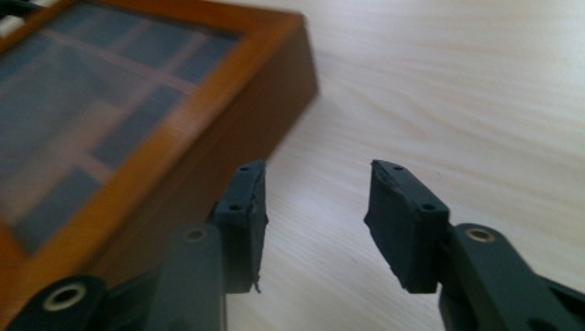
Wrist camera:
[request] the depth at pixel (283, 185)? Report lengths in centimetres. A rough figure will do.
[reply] 18 cm
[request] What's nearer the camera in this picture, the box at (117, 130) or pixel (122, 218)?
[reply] pixel (122, 218)
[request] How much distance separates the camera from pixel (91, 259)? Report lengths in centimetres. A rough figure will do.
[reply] 12 cm
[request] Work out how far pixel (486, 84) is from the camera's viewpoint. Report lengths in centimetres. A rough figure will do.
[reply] 18 cm
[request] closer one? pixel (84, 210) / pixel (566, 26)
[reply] pixel (84, 210)
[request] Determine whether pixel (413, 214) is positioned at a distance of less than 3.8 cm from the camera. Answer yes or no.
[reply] no
